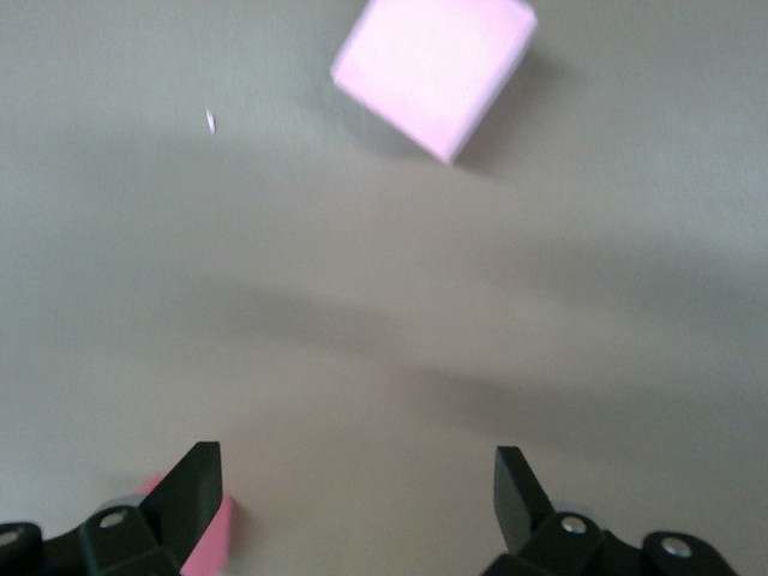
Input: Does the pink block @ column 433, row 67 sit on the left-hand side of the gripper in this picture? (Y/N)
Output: N
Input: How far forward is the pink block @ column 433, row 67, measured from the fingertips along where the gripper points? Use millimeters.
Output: The pink block @ column 433, row 67 is 35 mm ahead.
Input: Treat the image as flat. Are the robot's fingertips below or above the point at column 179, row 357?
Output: The robot's fingertips appear below the point at column 179, row 357 in the image.
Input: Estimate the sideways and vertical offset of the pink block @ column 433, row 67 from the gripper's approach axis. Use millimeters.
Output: Move 29 mm to the right and 150 mm up.
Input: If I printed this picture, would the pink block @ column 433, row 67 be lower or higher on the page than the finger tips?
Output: The pink block @ column 433, row 67 is higher in the picture.
